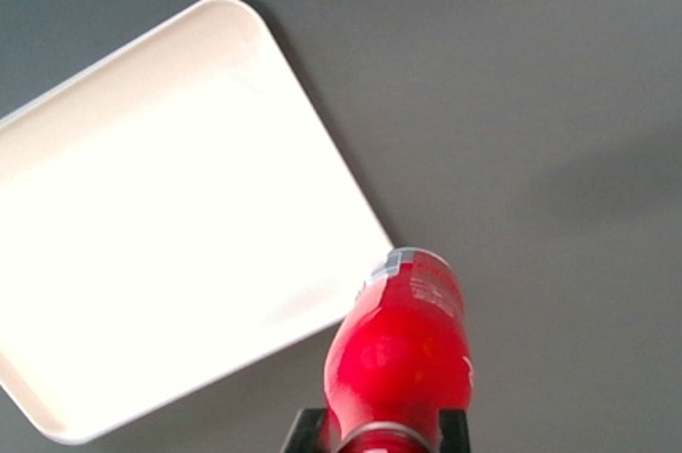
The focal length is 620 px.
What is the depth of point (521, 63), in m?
0.449
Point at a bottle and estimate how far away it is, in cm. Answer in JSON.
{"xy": [400, 359], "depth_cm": 19.0}
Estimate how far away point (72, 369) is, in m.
0.532
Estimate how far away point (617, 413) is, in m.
0.534
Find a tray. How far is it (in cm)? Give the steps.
Location: (134, 224)
Opposite edges: (50, 91), (219, 376)
Span in the image = √((219 - 50)² + (376 - 91)²) = 331 px
Real span ≈ 26.4 cm
Depth = focal length · real span / span in the image = 620 · 26.4 / 331 = 49.5 cm
